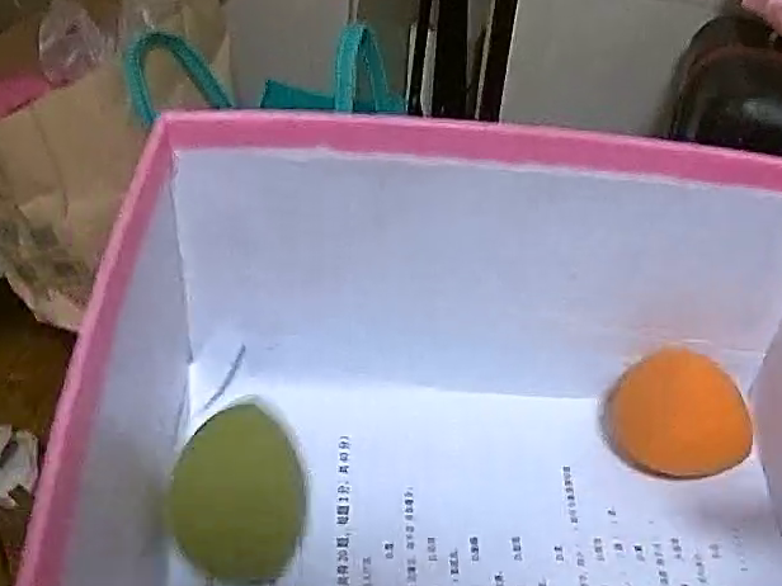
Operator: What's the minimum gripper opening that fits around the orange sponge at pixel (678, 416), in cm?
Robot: About 4.5 cm, judging by the image.
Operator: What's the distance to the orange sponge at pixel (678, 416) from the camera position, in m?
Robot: The depth is 0.296 m.
